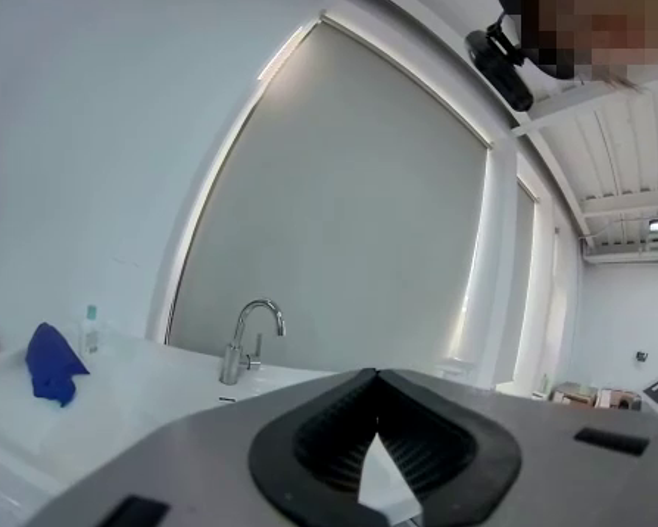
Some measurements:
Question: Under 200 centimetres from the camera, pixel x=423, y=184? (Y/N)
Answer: Y.

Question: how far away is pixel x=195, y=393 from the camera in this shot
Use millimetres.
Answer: 489 millimetres.

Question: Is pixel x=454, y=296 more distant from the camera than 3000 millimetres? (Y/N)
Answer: N.

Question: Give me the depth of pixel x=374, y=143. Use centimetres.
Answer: 105 centimetres.

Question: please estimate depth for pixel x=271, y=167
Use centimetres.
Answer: 87 centimetres.

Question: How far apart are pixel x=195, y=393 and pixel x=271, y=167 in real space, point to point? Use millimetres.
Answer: 811 millimetres.

